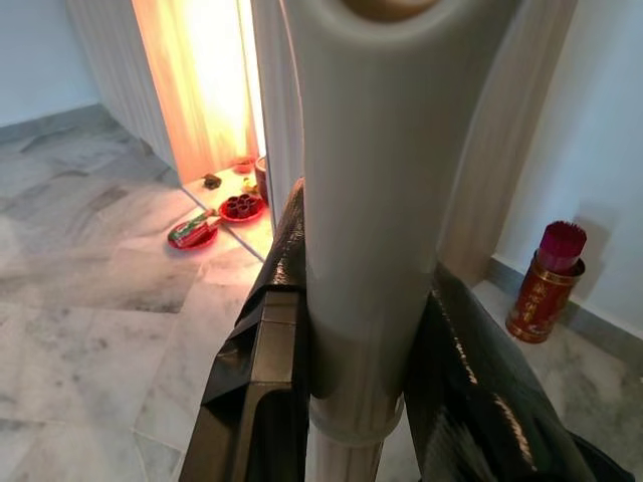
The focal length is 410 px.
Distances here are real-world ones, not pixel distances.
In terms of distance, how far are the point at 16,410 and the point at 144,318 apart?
12.12 inches

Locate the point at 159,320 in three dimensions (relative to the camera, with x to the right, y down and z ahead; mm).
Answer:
(-430, 205, 1042)

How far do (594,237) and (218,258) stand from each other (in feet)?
3.169

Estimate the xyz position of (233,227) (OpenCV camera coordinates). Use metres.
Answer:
(-0.303, -0.043, 1.321)

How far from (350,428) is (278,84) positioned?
777 mm

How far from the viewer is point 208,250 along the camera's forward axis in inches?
49.27

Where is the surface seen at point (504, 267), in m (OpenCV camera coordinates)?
(0.468, 0.071, 1.078)

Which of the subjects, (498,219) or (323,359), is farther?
(498,219)

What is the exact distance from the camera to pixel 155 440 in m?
0.823

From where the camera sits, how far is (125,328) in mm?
1024

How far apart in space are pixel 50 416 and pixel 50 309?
324mm

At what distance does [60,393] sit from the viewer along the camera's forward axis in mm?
898

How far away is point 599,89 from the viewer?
773mm

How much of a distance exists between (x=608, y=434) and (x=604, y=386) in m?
0.111

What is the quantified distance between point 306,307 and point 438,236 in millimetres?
25

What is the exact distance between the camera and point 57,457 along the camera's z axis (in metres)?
0.805

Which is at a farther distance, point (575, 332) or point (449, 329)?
point (575, 332)

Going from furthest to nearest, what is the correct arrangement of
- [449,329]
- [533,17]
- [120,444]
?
[120,444]
[533,17]
[449,329]

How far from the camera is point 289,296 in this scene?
6.9cm

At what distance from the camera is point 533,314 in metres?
0.924

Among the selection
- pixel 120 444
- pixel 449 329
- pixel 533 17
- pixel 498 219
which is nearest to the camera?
pixel 449 329

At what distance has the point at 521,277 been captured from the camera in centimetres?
104.5

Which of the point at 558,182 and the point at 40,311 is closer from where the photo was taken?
the point at 558,182
